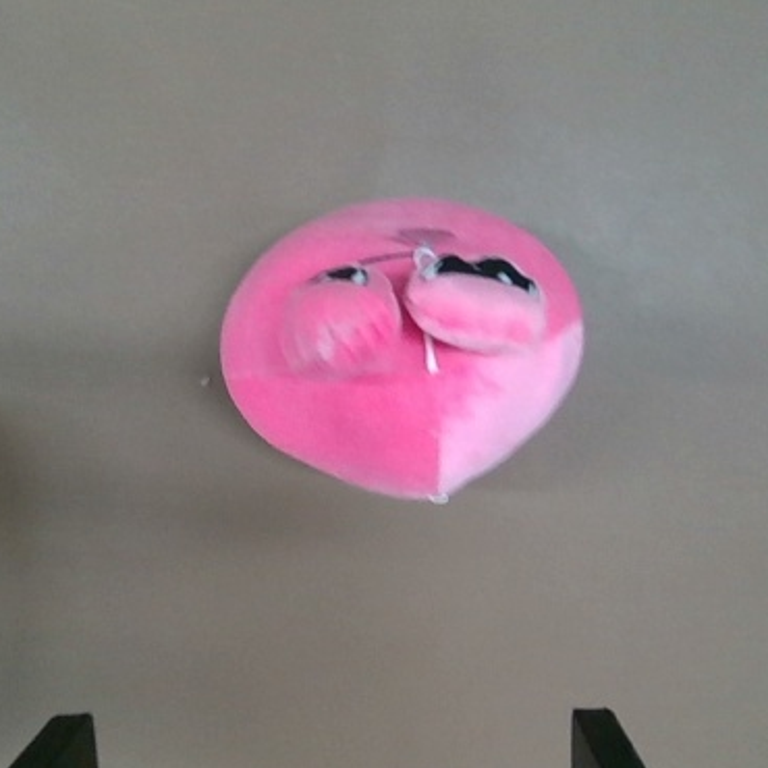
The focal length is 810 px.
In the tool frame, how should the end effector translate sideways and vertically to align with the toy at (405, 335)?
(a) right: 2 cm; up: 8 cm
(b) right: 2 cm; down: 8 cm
a
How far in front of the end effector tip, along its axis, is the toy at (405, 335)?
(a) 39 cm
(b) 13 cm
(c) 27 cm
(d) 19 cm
d
